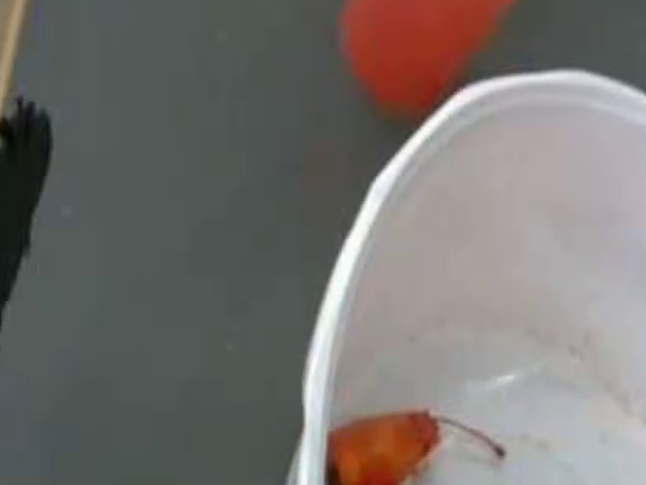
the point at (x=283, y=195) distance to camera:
30.3 cm
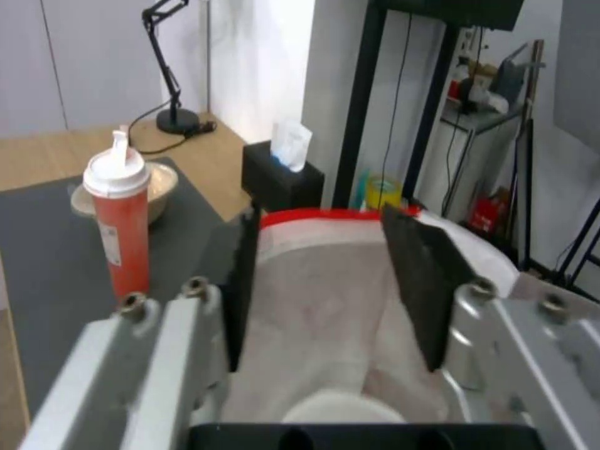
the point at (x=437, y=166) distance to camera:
161.8 cm
